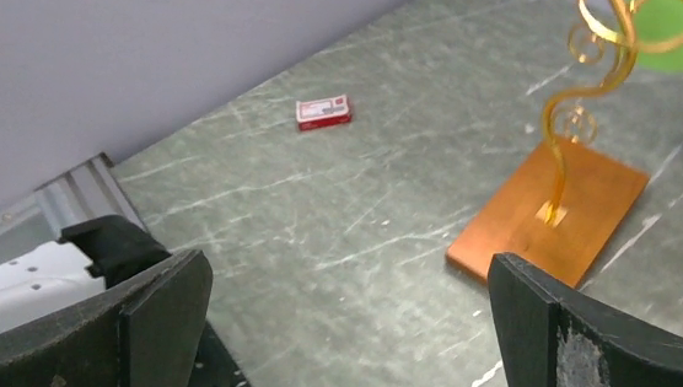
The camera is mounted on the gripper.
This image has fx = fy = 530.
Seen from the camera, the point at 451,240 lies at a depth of 562 mm.
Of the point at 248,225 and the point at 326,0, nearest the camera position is the point at 248,225.
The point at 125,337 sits 100 mm from the camera.
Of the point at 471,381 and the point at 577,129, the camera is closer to the point at 471,381.
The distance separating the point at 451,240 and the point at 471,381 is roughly 151 mm.
